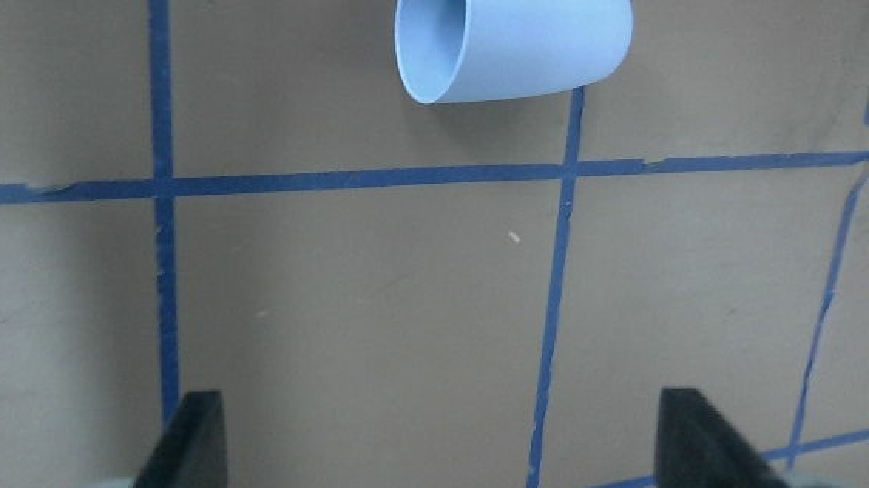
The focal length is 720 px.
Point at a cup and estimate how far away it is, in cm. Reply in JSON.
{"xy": [496, 22], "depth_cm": 32.4}
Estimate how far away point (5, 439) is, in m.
0.376
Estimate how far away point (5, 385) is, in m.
0.369
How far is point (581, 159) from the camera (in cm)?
44.5
